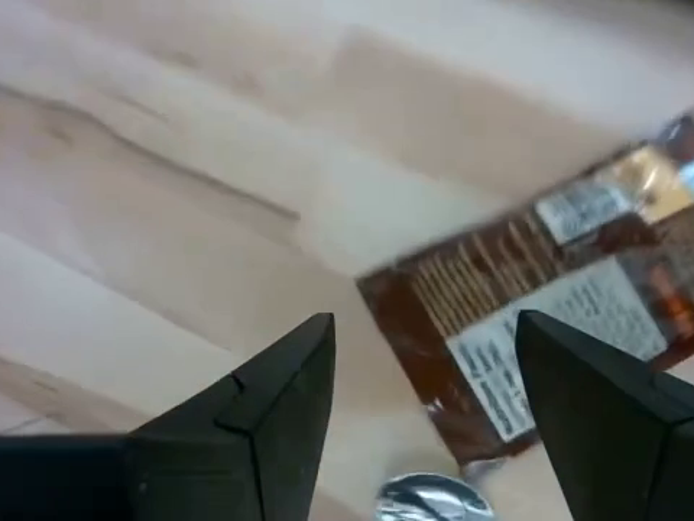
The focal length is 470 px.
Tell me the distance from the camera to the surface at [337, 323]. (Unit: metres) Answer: 0.180 m
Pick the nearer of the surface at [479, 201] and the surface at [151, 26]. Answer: the surface at [479, 201]
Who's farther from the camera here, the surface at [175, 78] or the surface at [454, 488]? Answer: the surface at [175, 78]
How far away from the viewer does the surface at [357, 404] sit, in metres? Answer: 0.176 m
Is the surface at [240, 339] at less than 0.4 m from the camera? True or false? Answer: true
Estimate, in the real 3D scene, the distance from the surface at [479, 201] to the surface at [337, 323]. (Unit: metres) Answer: 0.071 m
